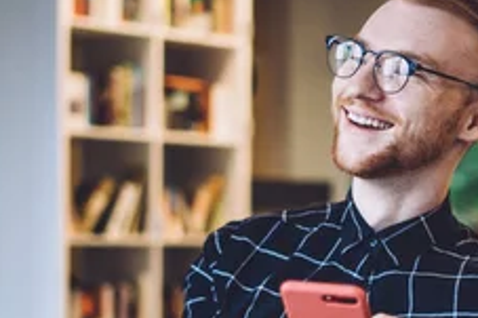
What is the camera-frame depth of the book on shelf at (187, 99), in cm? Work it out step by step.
Edges: (187, 76), (187, 130)
True size across the line of sight ~ 23.3 cm
Size in the image = 130 - 76 = 54 px
Focal length ~ 1260 px
Distance = focal length * true size / size in the image = 1260 * 23.3 / 54 = 543.7 cm
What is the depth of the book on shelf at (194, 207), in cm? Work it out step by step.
Edges: (203, 179), (203, 237)
True size across the line of sight ~ 24.7 cm
Size in the image = 237 - 179 = 58 px
Distance = focal length * true size / size in the image = 1260 * 24.7 / 58 = 536.6 cm
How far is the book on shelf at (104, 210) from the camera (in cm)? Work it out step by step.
Edges: (73, 212), (143, 212)
True size across the line of sight ~ 28.6 cm
Size in the image = 143 - 73 = 70 px
Distance = focal length * true size / size in the image = 1260 * 28.6 / 70 = 514.8 cm
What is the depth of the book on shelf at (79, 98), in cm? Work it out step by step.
Edges: (78, 71), (77, 126)
True size across the line of sight ~ 21.7 cm
Size in the image = sqrt((78 - 77)**2 + (126 - 71)**2) = 55 px
Distance = focal length * true size / size in the image = 1260 * 21.7 / 55 = 497.1 cm
